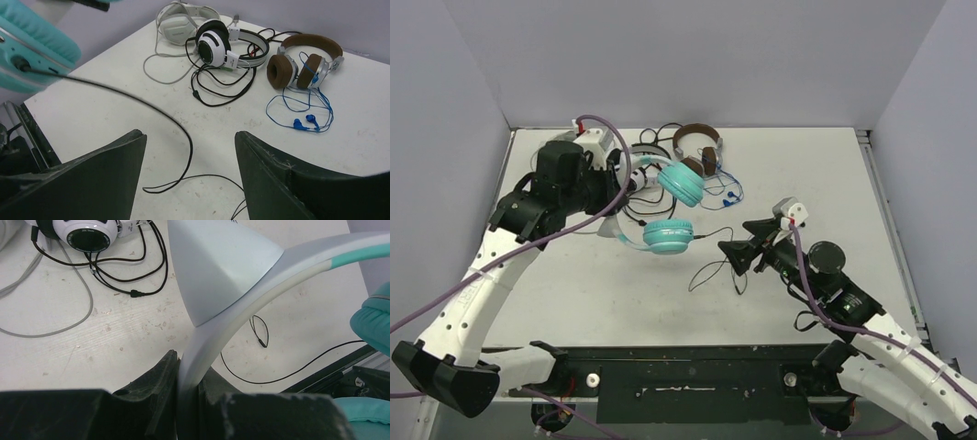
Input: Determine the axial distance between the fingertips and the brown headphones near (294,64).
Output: In the gripper's forward direction, the gap from the tips to the brown headphones near (294,64) measures 286 mm.
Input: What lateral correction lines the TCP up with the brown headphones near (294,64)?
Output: Lining my fingers up with the brown headphones near (294,64) takes a sideways move of 233 mm to the right.
